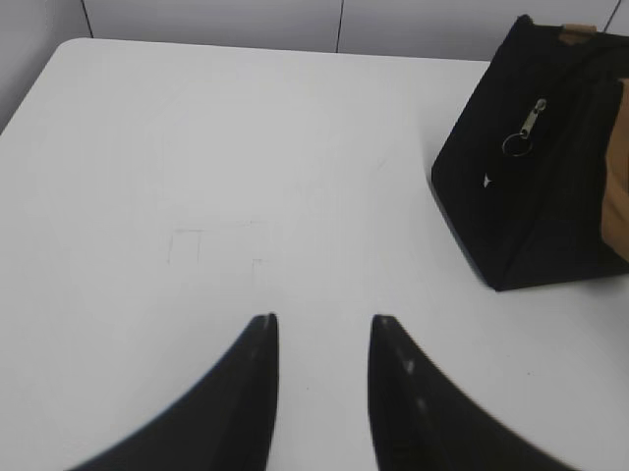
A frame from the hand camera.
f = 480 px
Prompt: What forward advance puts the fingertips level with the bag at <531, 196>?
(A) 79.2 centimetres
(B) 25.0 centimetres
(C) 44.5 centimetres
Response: B

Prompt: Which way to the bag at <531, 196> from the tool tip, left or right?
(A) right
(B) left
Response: A

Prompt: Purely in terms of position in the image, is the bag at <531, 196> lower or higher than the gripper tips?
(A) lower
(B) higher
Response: B

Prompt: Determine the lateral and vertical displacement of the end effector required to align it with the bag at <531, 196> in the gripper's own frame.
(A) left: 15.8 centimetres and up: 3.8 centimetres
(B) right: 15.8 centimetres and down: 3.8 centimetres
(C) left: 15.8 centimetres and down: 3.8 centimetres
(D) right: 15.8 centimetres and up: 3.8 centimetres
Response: B

